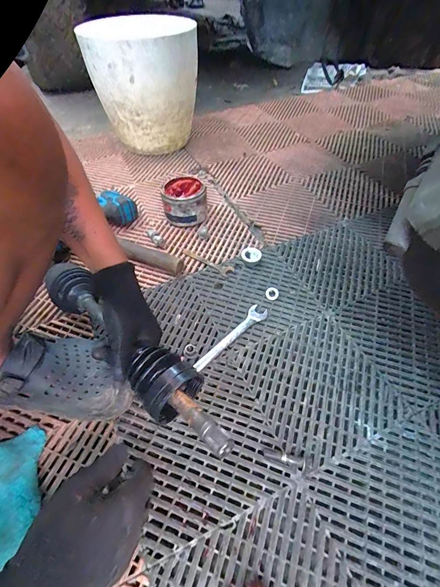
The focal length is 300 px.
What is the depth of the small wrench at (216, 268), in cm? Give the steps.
Opposite edges: (182, 252), (233, 271)
True size across the view ≈ 11.7 cm
Apparent size = √((233 − 182)² + (271 − 252)²) = 54 px
Depth = focal length × true size ÷ apparent size = 300 × 11.7 ÷ 54 = 65.0 cm
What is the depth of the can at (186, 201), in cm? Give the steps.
Opposite edges: (183, 176), (184, 227)
True size across the view ≈ 12.3 cm
Apparent size = √((184 − 183)² + (227 − 176)²) = 51 px
Depth = focal length × true size ÷ apparent size = 300 × 12.3 ÷ 51 = 72.4 cm
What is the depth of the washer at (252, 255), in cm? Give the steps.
Opposite edges: (240, 255), (262, 255)
True size across the view ≈ 4.4 cm
Apparent size = 262 − 240 = 22 px
Depth = focal length × true size ÷ apparent size = 300 × 4.4 ÷ 22 = 60.0 cm
